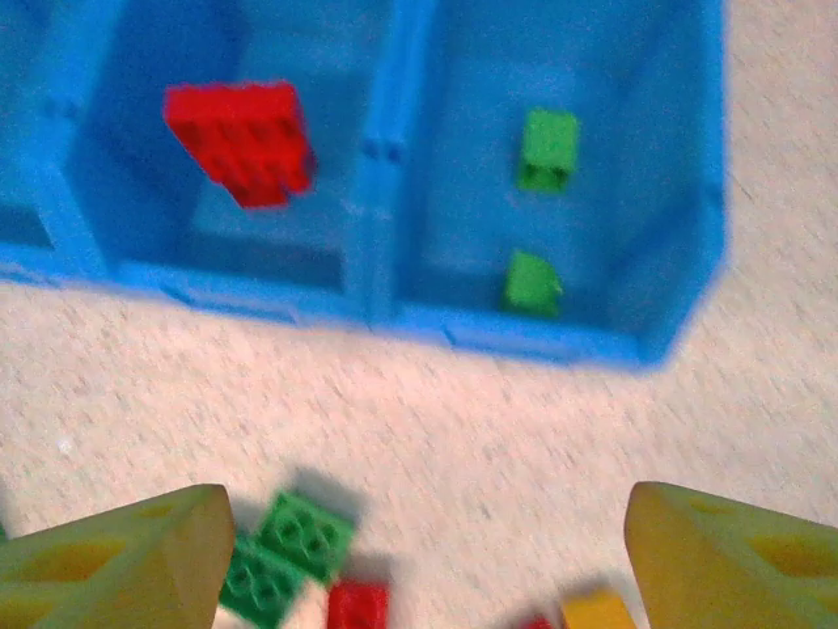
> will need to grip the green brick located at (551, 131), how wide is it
About 0.033 metres, judging by the image.
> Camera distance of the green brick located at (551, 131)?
Looks like 0.317 metres.
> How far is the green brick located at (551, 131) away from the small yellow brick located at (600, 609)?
Just about 0.273 metres.
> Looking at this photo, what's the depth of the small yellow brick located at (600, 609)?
0.264 metres, roughly.
